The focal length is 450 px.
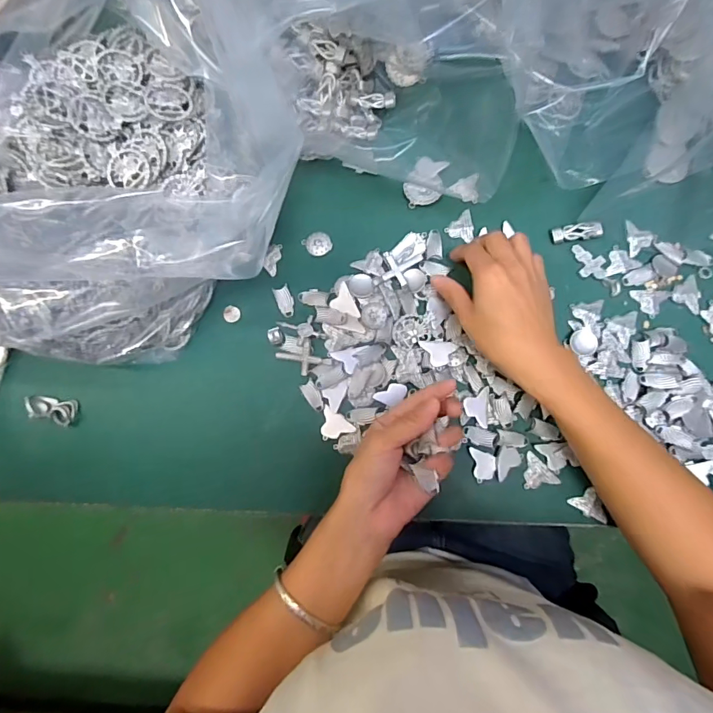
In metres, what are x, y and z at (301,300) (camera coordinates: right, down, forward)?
(-0.051, -0.053, 0.421)

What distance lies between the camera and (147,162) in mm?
343

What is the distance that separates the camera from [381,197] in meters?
0.43

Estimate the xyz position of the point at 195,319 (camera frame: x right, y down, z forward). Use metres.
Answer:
(-0.149, -0.035, 0.417)

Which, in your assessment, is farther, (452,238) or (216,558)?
(216,558)

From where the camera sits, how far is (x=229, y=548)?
115.2cm

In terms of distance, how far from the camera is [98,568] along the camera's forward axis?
3.516ft

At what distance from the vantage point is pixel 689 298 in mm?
411

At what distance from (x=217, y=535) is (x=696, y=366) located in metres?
1.09

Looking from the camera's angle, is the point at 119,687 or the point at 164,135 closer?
the point at 164,135

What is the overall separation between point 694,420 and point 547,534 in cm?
18.8

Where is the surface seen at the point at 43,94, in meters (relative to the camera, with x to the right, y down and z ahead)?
(-0.233, -0.195, 0.331)

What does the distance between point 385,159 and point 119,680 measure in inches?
50.77

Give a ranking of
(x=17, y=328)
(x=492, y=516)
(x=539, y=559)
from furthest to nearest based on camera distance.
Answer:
(x=539, y=559) > (x=492, y=516) > (x=17, y=328)

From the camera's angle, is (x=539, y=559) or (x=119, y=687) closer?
(x=539, y=559)

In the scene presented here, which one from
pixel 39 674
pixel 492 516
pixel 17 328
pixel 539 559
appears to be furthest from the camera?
pixel 39 674

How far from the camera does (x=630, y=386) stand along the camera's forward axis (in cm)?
40.0

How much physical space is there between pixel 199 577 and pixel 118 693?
0.30 meters

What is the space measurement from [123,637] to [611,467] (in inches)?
46.70

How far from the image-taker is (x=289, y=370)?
1.356 ft

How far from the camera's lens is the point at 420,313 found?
0.41 meters

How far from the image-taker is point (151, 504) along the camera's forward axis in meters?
0.40

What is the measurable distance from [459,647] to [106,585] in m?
1.11
